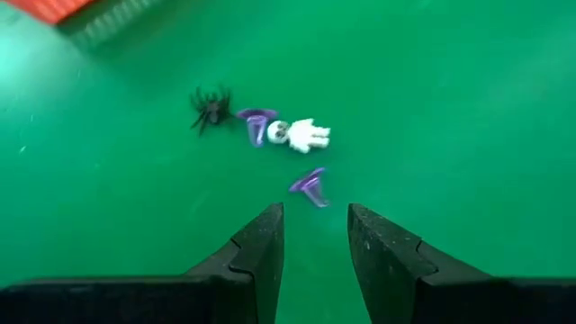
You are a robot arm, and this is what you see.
Is the statement 'the black spider at 211,107 is to the left of the gripper, as the camera sees it' false or true?
True.

As a shutter curtain closes across the frame starting from the left, which is hidden last, the purple hat at 310,185 or the black spider at 211,107?
The purple hat.

